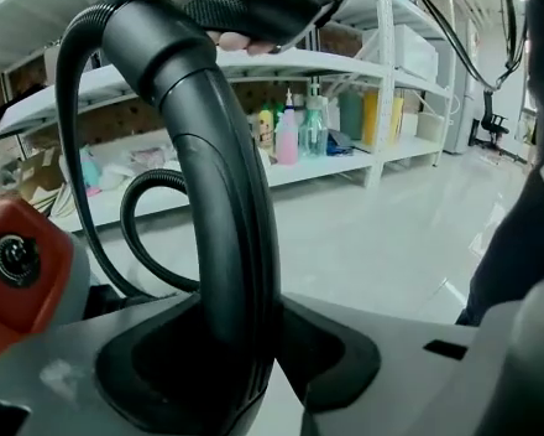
Distance, the surface at (79, 264) to the surface at (153, 248)? Roughly is fine.

53cm

Would you say the surface at (153, 248) lies more than 90cm from where the camera is? Reply YES or NO.

NO

What's the depth to the surface at (89, 182)? Roughly is fine.

58cm

Tell me the distance from the viewpoint to the surface at (340, 134). Roughly is fine.

86cm

Depth of the surface at (79, 264) from the viewer? Roughly is fine.

13cm

How far does the surface at (80, 260) lie from the point of view of this shot? Roughly is fine.

14cm

